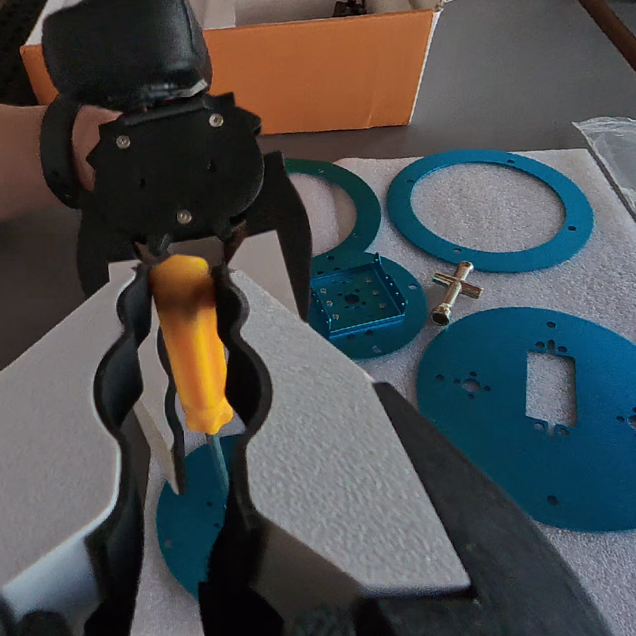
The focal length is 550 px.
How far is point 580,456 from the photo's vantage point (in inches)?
10.97

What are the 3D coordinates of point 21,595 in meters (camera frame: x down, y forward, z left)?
(0.032, 0.057, 0.034)

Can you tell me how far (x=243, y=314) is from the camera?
0.371 feet

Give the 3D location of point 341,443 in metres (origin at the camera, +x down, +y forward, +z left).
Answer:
(0.019, 0.086, -0.002)

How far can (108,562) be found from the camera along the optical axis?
6.7cm

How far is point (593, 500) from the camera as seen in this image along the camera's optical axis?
0.872 ft

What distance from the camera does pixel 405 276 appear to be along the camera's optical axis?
340mm

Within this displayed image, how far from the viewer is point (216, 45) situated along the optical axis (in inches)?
14.89

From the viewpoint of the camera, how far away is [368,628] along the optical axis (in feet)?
0.215

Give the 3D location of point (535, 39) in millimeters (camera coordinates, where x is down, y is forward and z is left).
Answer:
(-244, 543, -177)

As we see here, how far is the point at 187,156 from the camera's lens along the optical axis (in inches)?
8.79

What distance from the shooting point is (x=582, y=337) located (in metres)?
0.323
